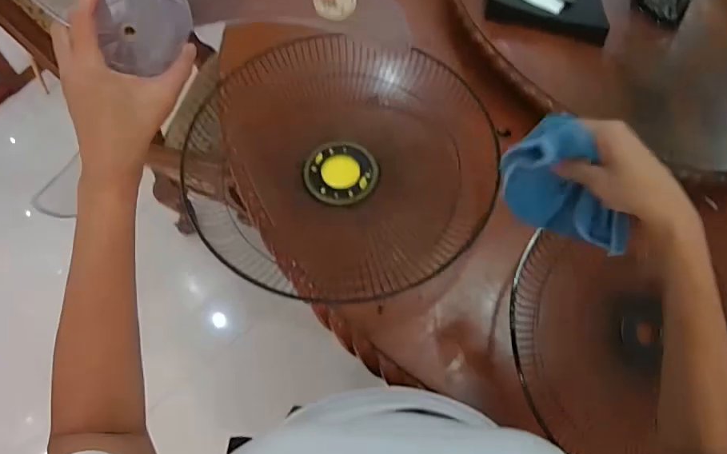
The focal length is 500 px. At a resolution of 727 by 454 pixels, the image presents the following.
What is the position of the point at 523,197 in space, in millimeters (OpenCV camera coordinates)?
(142, -25, 417)

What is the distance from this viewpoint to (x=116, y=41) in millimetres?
285

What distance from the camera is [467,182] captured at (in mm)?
696

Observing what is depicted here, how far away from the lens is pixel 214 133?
0.77 meters

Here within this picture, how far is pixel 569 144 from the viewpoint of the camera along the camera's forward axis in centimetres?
34.5

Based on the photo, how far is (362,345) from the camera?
627mm

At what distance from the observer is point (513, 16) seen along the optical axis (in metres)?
0.76

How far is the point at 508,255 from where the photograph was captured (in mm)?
654

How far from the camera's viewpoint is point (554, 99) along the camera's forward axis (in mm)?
690

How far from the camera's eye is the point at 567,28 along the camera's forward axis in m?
0.74

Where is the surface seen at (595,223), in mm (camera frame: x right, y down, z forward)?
(199, -1, 387)
